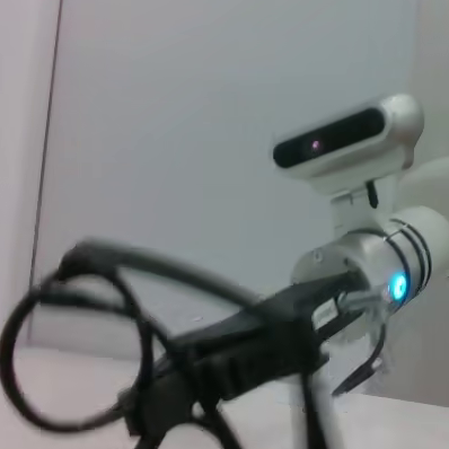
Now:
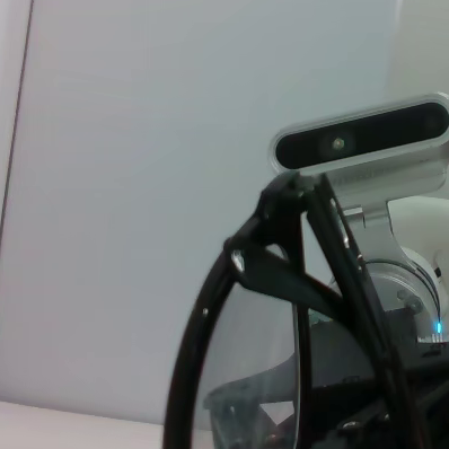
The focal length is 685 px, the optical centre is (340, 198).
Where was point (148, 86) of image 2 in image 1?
[178, 43]
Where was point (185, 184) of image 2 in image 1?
[215, 140]
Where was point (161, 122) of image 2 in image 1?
[192, 79]
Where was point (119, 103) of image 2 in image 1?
[150, 60]
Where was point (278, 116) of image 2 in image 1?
[305, 72]
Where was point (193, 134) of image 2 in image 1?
[222, 91]
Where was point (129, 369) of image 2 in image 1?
[164, 317]
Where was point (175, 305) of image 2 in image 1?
[207, 256]
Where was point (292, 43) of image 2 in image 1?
out of view
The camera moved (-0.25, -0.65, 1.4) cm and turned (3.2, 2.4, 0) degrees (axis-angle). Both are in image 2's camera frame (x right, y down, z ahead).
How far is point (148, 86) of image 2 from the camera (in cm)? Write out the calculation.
Same point in image 1: (178, 43)
Lens distortion: small
Corrected for the turn = (178, 43) rotated by (-3.2, -2.4, 0) degrees = (149, 81)
Disparity in y = 81 − 86 = -5 px, too small to triangulate
Estimated depth ≈ 75.7 cm
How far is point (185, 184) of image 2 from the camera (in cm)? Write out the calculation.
Same point in image 1: (215, 140)
Lens distortion: small
Corrected for the turn = (215, 140) rotated by (-3.2, -2.4, 0) degrees = (186, 178)
Disparity in y = 178 − 184 = -6 px, too small to triangulate
Estimated depth ≈ 75.3 cm
